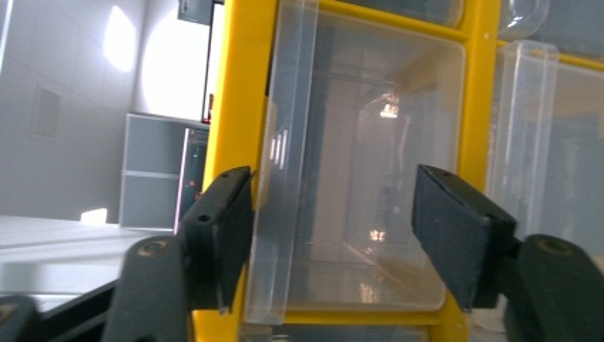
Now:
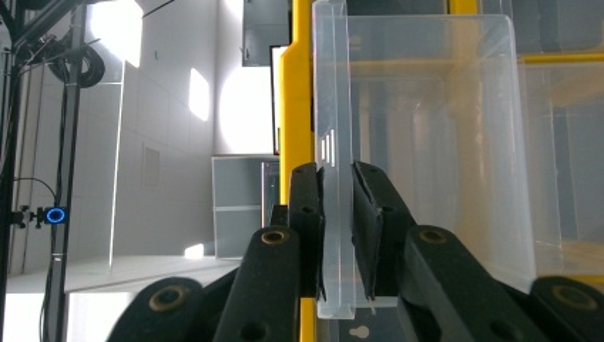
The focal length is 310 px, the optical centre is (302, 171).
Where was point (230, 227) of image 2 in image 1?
[140, 194]
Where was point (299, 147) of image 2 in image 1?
[245, 116]
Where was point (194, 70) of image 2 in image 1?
[117, 8]
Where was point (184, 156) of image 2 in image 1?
[93, 106]
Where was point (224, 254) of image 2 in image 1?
[130, 223]
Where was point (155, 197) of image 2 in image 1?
[50, 149]
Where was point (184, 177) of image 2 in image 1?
[91, 131]
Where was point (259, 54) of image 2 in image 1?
[199, 9]
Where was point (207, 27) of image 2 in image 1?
out of view
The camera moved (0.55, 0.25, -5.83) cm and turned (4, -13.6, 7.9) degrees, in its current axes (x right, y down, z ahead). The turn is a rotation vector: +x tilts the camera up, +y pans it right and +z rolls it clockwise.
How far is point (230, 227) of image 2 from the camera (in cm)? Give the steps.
In image 1: (140, 194)
Lens distortion: small
Without the rotation = (140, 194) rotated by (-4, 13.6, -7.9) degrees = (229, 229)
Disparity in y = 229 - 227 = 2 px, too small to triangulate
Depth by eye ≈ 208.6 cm
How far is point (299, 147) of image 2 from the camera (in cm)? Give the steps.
In image 1: (245, 116)
Lens distortion: small
Without the rotation = (245, 116) rotated by (-4, 13.6, -7.9) degrees = (314, 142)
Disparity in x = 314 - 299 = 15 px
Pixels from centre = 314 - 302 = 12 px
Depth = (focal length * move right - pixels from centre * move ahead) / disparity = (310 * 0.55 - 12 * (-5.83)) / 15 = (170.5 - (-69.96)) / 15 = 240.46 / 15 = 16.0 cm
